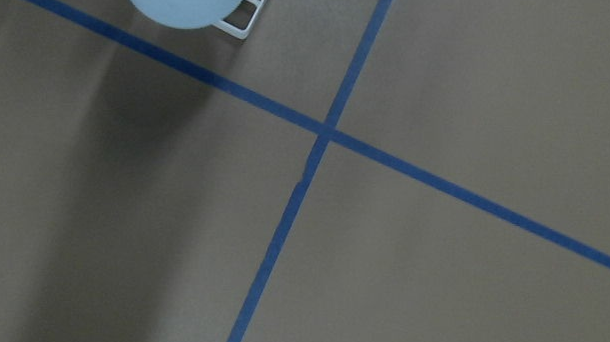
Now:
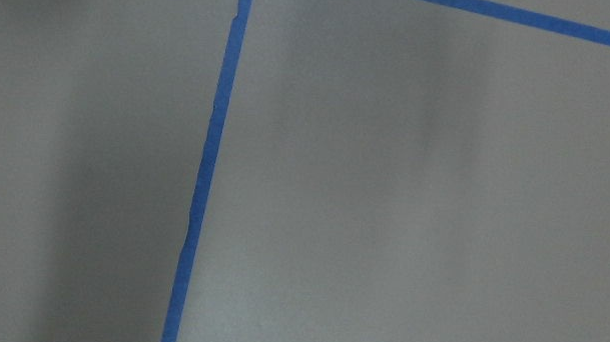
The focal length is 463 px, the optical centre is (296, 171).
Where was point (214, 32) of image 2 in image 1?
[280, 191]
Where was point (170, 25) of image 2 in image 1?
[244, 178]
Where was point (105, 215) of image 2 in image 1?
[151, 334]
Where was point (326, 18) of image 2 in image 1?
[373, 196]
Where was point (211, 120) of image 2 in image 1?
[262, 265]
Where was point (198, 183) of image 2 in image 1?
[239, 318]
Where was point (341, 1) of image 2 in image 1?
[388, 185]
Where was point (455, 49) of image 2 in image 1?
[472, 241]
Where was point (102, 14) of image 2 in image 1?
[188, 158]
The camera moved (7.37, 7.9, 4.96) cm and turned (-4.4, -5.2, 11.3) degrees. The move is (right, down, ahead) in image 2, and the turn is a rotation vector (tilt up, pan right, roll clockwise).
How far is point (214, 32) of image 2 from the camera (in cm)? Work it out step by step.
Match in image 1: (280, 191)
Lens distortion: small
Without the rotation = (280, 191) rotated by (4.4, 5.2, -11.3) degrees = (323, 154)
Shift in y = 154 - 32 = 122 px
Pixels from centre = 154 - 171 = -17 px
Depth = (focal length × move down - pixels from centre × move ahead) / shift = (463 × 7.9 - (-17) × 4.96) / 122 = (3657.7 - (-84.32)) / 122 = 3742.02 / 122 = 30.7 cm
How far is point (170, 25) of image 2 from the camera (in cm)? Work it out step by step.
Match in image 1: (244, 178)
Lens distortion: small
Without the rotation = (244, 178) rotated by (4.4, 5.2, -11.3) degrees = (285, 149)
Shift in y = 149 - 25 = 124 px
Pixels from centre = 149 - 171 = -22 px
Depth = (focal length × move down - pixels from centre × move ahead) / shift = (463 × 7.9 - (-22) × 4.96) / 124 = (3657.7 - (-109.12)) / 124 = 3766.82 / 124 = 30.4 cm
